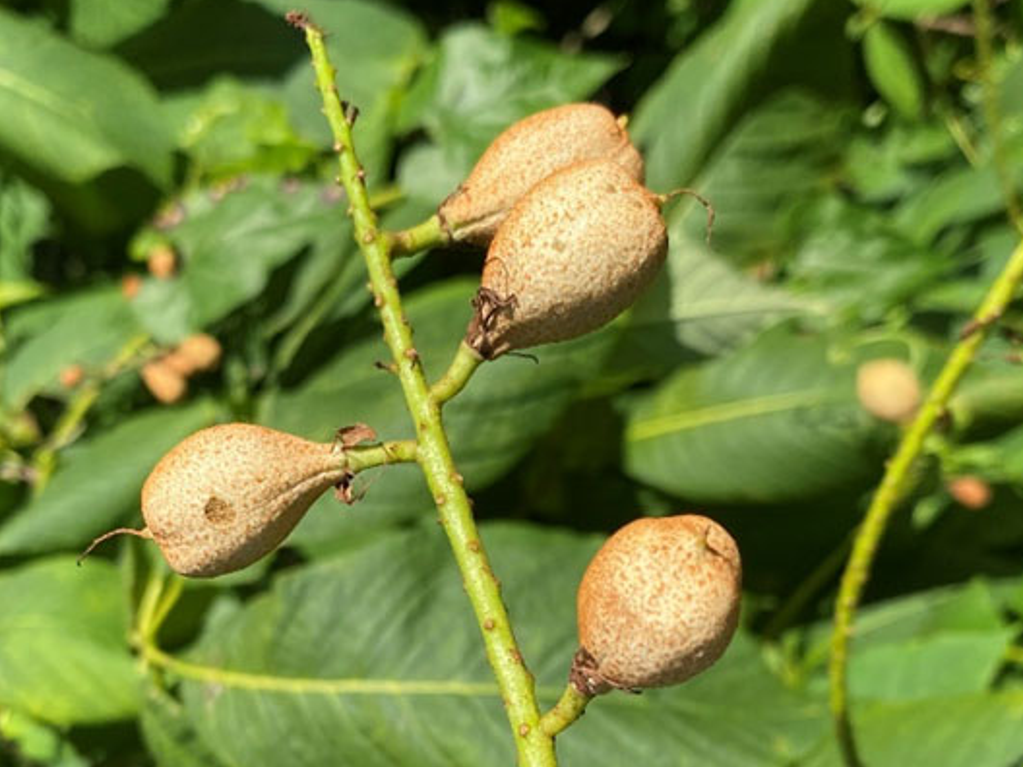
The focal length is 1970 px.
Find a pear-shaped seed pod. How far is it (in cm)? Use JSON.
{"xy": [533, 163], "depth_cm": 33.0}
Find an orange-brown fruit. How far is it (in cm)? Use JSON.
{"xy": [233, 494], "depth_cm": 30.4}
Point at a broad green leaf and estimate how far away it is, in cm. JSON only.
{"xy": [444, 709], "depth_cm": 45.6}
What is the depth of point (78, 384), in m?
0.568
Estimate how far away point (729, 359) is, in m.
0.521
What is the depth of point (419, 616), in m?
0.474
